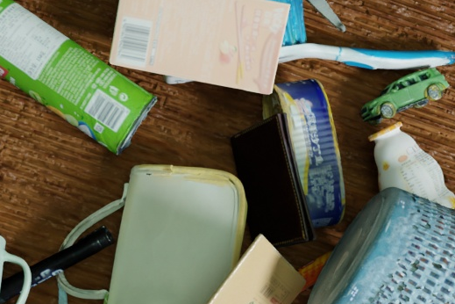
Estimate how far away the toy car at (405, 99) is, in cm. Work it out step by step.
Edge pixels: (360, 113), (445, 77)
Real size ~ 9.4 cm
Size in pixels = sqrt((445 - 360)**2 + (113 - 77)**2) = 92 px
Focal length ~ 800 px
Distance = focal length * real size / size in pixels = 800 * 9.4 / 92 = 81.7 cm
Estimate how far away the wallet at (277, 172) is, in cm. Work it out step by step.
Edge pixels: (255, 125), (285, 246)
Real size ~ 12.1 cm
Size in pixels = sqrt((285 - 255)**2 + (246 - 125)**2) = 125 px
Distance = focal length * real size / size in pixels = 800 * 12.1 / 125 = 77.4 cm
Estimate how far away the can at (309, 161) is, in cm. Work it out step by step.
Edge pixels: (287, 82), (334, 225)
Real size ~ 14.7 cm
Size in pixels = sqrt((334 - 287)**2 + (225 - 82)**2) = 151 px
Distance = focal length * real size / size in pixels = 800 * 14.7 / 151 = 77.9 cm
